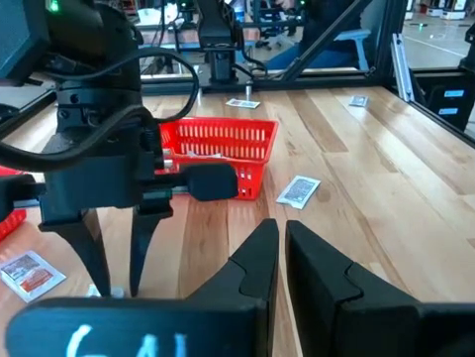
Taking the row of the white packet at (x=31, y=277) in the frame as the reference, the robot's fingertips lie above it.
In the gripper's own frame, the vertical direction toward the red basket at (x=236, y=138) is down.
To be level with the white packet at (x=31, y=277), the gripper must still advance 0.133 m.
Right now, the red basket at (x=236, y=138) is 0.327 m from the gripper tips.
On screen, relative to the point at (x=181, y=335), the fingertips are higher.
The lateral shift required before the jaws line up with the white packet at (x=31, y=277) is 0.206 m left.
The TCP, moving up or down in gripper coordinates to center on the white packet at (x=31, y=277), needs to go 0.116 m down.
